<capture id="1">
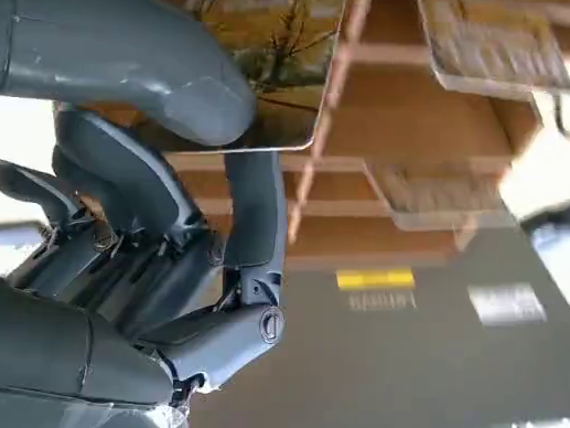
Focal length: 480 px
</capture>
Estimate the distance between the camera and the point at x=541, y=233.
about 65.4 cm
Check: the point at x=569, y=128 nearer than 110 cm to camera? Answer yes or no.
yes
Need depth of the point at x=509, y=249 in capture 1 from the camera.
about 50.1 cm
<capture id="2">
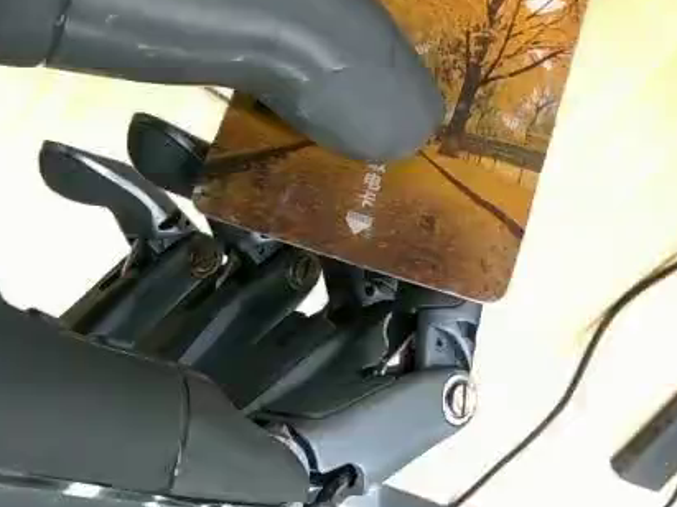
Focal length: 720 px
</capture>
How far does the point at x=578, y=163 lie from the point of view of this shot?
about 28.3 cm
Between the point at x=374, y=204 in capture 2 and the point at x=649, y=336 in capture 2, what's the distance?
about 30.6 cm
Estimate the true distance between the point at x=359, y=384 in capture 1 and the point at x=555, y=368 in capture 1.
about 17.0 cm
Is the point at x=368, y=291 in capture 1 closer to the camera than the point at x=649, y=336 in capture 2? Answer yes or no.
no
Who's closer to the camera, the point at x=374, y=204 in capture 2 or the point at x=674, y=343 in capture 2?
the point at x=374, y=204 in capture 2
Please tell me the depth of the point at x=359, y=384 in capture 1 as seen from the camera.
about 38.1 cm
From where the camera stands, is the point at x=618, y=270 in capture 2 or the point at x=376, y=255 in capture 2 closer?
the point at x=376, y=255 in capture 2
